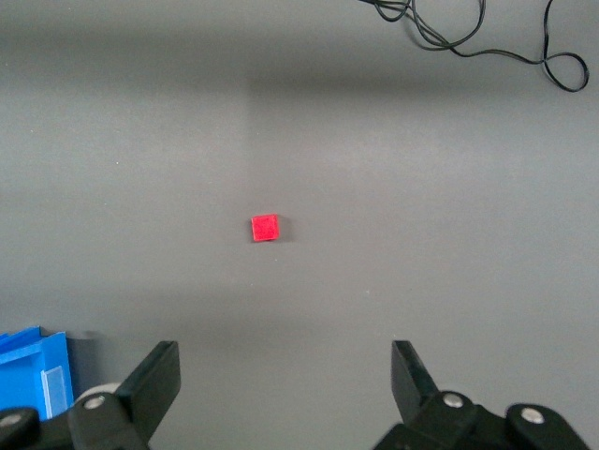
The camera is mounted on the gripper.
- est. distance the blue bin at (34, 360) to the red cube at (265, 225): 45.4 cm
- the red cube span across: 4.1 cm
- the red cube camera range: 58.2 cm
